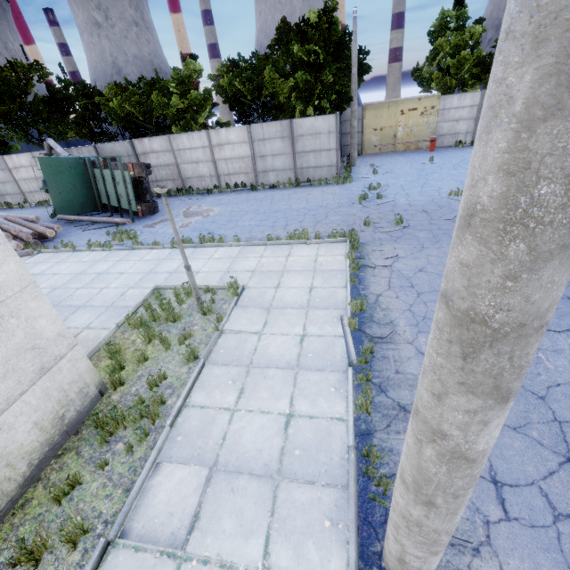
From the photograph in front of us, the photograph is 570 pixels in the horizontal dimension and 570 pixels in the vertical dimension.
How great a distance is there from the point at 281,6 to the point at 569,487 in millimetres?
97509

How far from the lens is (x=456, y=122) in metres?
22.9

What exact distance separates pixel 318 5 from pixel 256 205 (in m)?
85.1

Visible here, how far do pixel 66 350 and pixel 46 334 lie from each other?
0.47m

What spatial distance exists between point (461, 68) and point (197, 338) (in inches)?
1356

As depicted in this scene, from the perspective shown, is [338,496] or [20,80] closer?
[338,496]

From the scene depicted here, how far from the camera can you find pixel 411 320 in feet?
21.5

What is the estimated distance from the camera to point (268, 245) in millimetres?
11070

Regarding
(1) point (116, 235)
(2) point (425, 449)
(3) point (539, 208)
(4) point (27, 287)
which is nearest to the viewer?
(3) point (539, 208)

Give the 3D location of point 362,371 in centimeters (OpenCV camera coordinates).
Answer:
(150, 167, 550)

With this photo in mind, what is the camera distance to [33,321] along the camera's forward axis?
4.44m

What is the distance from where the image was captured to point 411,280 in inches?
313

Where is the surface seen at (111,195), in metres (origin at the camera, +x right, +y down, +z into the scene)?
(-10.16, -5.25, 16.72)

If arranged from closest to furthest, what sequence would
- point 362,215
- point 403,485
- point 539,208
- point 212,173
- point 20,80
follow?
point 539,208 < point 403,485 < point 362,215 < point 212,173 < point 20,80

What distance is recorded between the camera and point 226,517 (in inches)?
147

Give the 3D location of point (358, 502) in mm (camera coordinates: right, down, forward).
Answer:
(963, 2855, 3736)

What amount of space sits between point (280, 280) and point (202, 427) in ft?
15.6

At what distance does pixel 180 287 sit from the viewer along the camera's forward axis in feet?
29.3

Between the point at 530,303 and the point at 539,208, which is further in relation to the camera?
the point at 530,303

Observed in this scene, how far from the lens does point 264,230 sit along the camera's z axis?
1249 cm

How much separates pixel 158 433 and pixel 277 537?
256cm

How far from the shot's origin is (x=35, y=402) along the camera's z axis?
446 cm

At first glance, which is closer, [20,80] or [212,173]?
[212,173]
